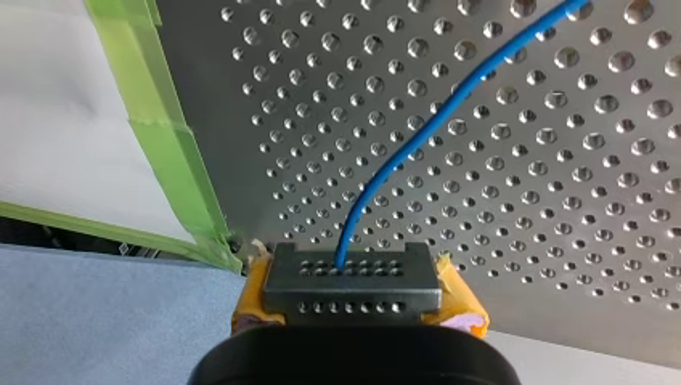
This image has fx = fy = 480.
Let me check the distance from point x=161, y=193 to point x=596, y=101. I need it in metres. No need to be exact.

Somewhere around 0.29 metres.

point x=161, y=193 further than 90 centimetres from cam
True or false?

False

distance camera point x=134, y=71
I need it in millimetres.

About 278 millimetres.

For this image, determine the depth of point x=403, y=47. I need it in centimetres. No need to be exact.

About 22 centimetres from the camera.

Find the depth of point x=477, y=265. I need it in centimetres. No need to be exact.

31 centimetres or so.

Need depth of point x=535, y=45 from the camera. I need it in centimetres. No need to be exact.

20 centimetres.

